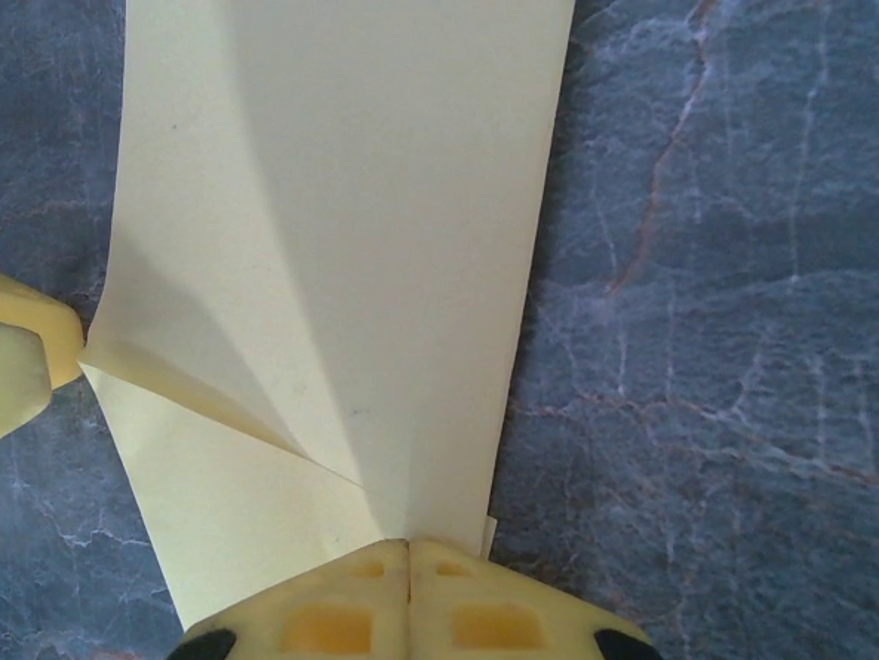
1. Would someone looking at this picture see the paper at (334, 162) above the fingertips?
Yes.
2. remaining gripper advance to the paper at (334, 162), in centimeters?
Around 3.1 cm.
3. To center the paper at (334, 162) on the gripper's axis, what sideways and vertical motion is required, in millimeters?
Left: 13 mm and up: 59 mm.
